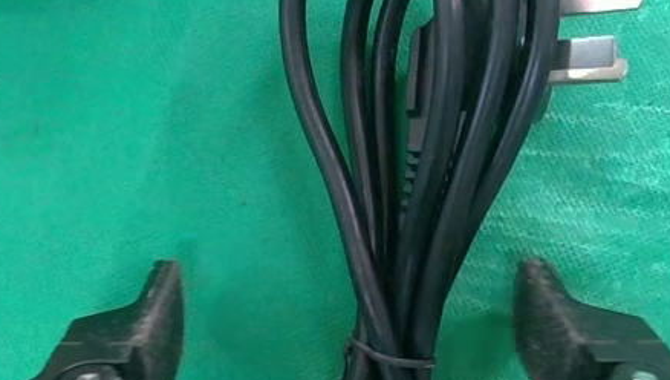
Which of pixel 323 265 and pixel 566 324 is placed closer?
pixel 566 324

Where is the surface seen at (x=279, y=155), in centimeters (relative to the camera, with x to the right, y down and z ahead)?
(-1.5, -0.8, 17.4)

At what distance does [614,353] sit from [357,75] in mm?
79

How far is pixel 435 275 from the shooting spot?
140 mm

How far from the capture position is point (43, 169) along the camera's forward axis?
0.181 m

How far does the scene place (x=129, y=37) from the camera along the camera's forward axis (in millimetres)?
183

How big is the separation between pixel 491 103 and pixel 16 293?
0.134 metres

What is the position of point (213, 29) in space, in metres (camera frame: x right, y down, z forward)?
(-0.032, -0.042, 0.181)

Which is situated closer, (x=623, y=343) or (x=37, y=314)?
(x=623, y=343)

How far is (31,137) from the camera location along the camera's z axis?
0.599 feet

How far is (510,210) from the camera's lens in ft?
0.556

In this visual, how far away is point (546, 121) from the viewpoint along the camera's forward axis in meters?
0.171

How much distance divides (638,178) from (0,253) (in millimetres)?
169

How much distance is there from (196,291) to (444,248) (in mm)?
69

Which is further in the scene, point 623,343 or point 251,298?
point 251,298

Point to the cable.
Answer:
[413, 178]

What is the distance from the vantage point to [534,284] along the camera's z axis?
0.148 m

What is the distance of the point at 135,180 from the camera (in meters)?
0.178
